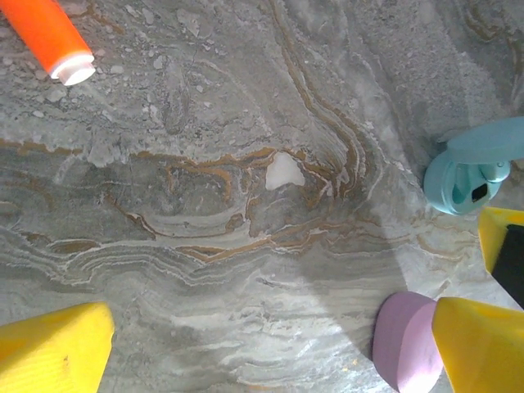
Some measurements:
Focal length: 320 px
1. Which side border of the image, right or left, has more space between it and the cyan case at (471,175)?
Left.
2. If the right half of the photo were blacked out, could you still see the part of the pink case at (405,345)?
No.
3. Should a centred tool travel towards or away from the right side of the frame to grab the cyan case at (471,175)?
Towards.
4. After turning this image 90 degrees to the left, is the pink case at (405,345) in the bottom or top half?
Top.
